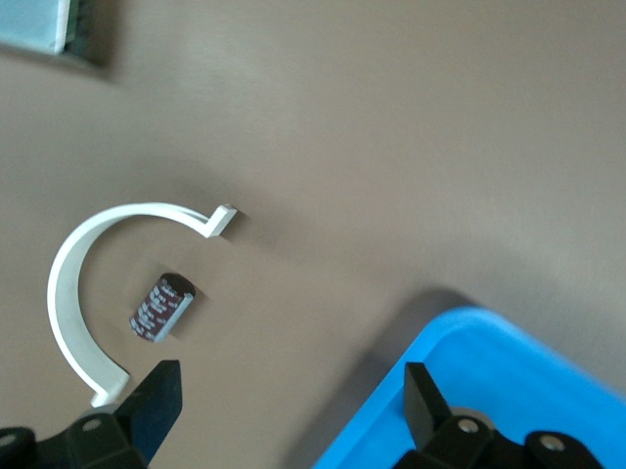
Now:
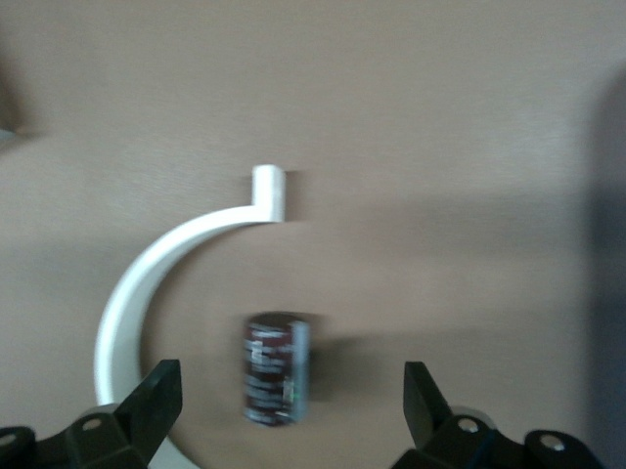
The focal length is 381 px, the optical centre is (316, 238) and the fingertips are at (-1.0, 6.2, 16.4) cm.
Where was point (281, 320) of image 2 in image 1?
[180, 288]
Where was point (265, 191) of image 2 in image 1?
[218, 217]
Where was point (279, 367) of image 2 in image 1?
[162, 311]
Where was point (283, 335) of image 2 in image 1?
[175, 297]
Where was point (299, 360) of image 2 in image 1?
[176, 314]
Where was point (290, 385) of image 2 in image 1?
[162, 322]
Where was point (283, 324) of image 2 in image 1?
[180, 291]
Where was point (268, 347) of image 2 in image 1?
[163, 297]
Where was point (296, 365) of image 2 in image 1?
[173, 316]
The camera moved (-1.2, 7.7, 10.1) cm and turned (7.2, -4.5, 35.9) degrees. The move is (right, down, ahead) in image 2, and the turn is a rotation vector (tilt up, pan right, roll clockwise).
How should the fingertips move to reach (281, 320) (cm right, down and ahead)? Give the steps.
Match in image 1: (180, 288)
Lens distortion: small
Without the rotation = (180, 288) rotated by (-7.2, 4.5, -35.9) degrees = (277, 396)
Parallax in y = 396 − 320 = 76 px
Pixels from centre = 396 − 238 = 158 px
Depth = (focal length × move down − pixels from centre × move ahead) / parallax = (381 × 7.7 − 158 × 10.1) / 76 = (2933.7 − 1595.8) / 76 = 1337.9 / 76 = 17.6 cm
Right of the camera = (x − centre x) × depth / focal length = (281 − 316) × 17.6 / 381 = -1.6 cm
Down from the camera = (y − centre y) × depth / focal length = (320 − 238) × 17.6 / 381 = 3.8 cm
Offset = (right, down, depth) − fingertips = (-1.6, 3.8, 17.6) − (-1.0, 6.2, 16.4) = (-0.6, -2.4, 1.2) cm
Is that point where the fingertips would close? no
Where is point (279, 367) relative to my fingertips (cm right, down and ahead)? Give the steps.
Match in image 1: (162, 311)
Lens distortion: small
Without the rotation = (162, 311) rotated by (-7.2, 4.5, -35.9) degrees = (275, 427)
Parallax in y = 427 − 367 = 60 px
Pixels from centre = 427 − 238 = 189 px
Depth = (focal length × move down − pixels from centre × move ahead) / parallax = (381 × 7.7 − 189 × 10.1) / 60 = (2933.7 − 1908.9) / 60 = 1024.8 / 60 = 17.1 cm
Right of the camera = (x − centre x) × depth / focal length = (279 − 316) × 17.1 / 381 = -1.7 cm
Down from the camera = (y − centre y) × depth / focal length = (367 − 238) × 17.1 / 381 = 5.8 cm
Offset = (right, down, depth) − fingertips = (-1.7, 5.8, 17.1) − (-1.0, 6.2, 16.4) = (-0.7, -0.4, 0.7) cm
Is that point where the fingertips would close? maybe
